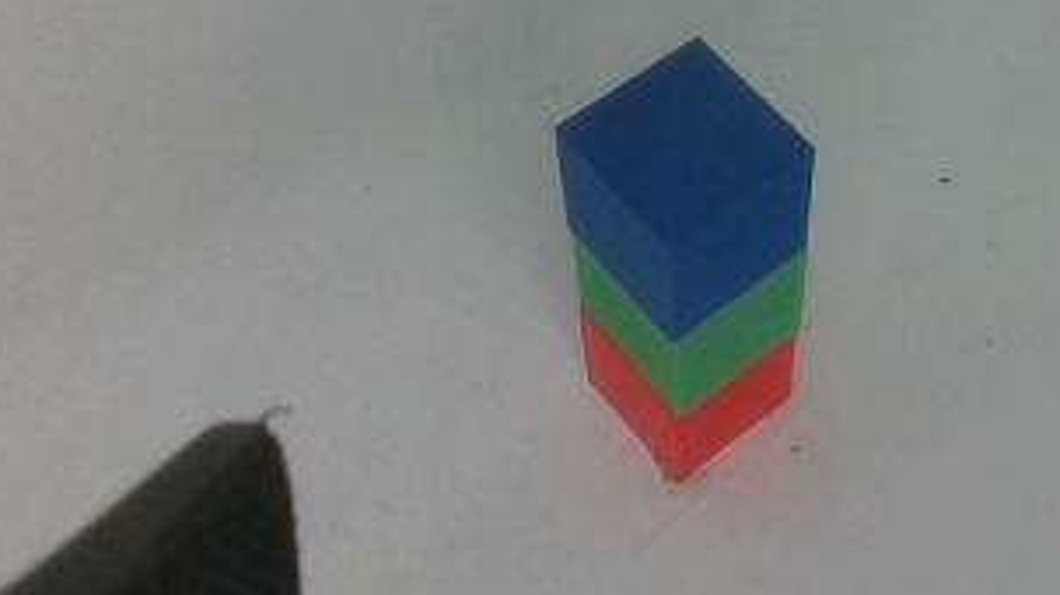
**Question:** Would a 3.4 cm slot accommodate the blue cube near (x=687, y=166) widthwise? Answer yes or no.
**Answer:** No

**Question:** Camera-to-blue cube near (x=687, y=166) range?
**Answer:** 41.8 cm

